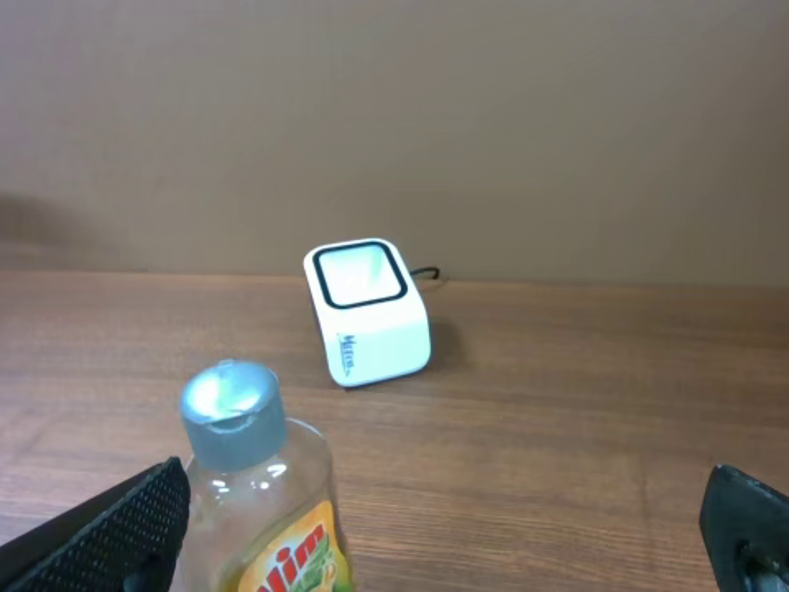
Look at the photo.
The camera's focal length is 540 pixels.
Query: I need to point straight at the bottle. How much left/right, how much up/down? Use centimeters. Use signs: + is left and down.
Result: [6.1, 7.9]
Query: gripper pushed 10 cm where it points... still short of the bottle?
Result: No.
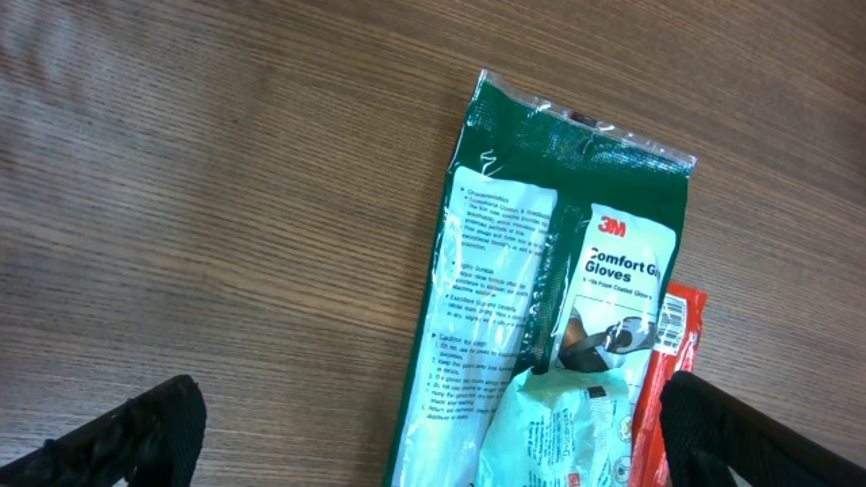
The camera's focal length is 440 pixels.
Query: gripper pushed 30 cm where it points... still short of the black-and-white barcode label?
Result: No.
